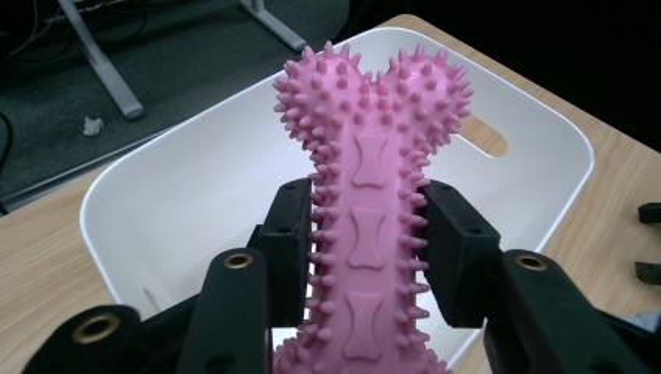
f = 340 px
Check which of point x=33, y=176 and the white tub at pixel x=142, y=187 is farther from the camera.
point x=33, y=176

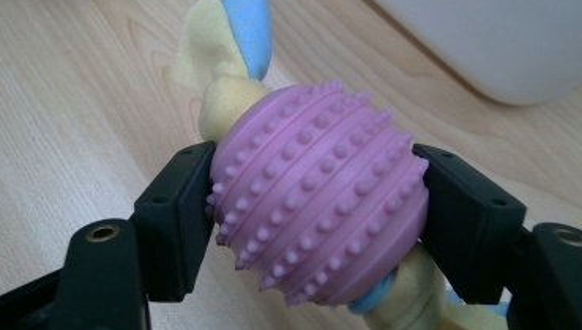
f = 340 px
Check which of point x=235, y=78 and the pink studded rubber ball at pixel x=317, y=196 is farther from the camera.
point x=235, y=78

